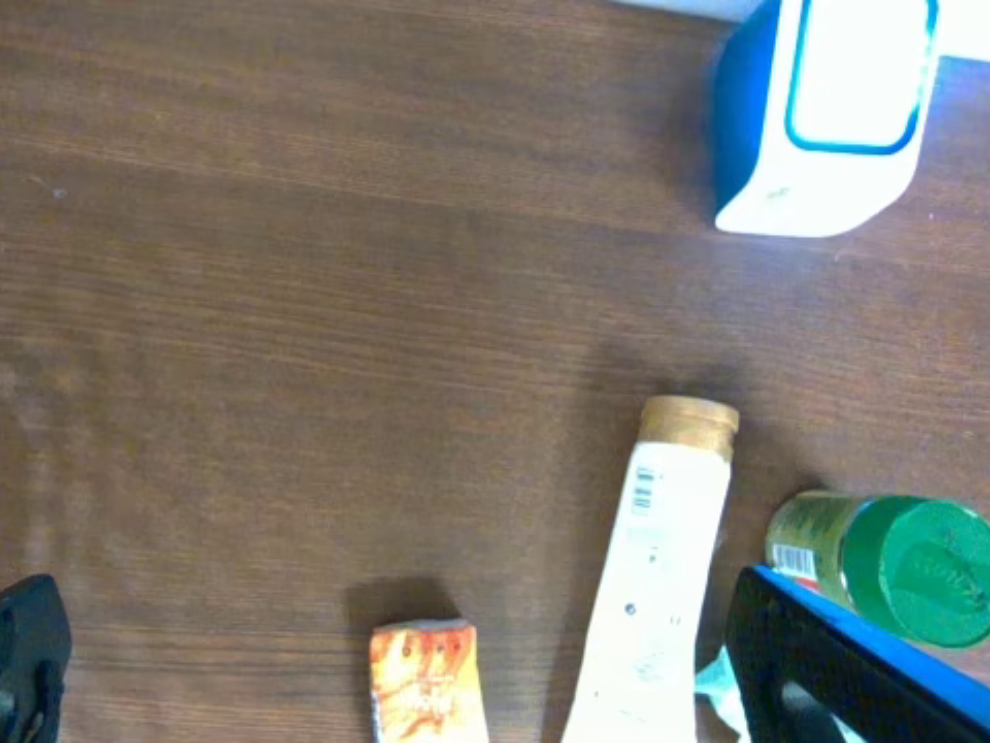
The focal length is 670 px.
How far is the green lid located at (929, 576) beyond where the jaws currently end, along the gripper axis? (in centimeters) approximately 15.9 cm
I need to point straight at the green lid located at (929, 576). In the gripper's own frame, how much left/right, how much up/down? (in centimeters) right 24.0 cm, down 14.3 cm
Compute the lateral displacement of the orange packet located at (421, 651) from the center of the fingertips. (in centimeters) right 1.0 cm
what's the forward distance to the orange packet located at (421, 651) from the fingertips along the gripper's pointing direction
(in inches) approximately 6.5 in
